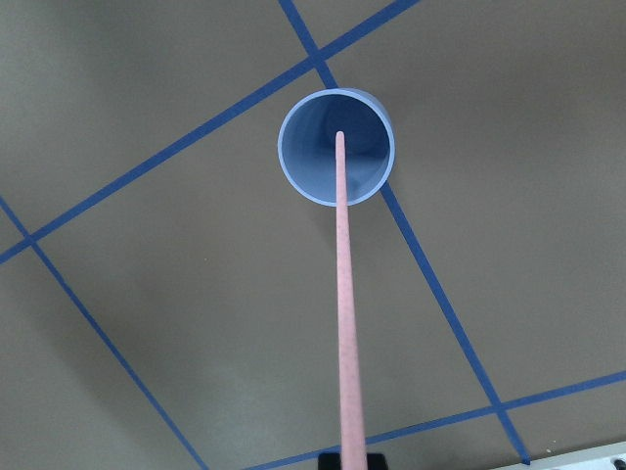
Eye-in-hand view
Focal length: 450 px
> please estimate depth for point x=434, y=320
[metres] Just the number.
0.452
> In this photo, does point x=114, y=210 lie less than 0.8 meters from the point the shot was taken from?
Yes
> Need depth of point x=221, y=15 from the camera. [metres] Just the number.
0.385
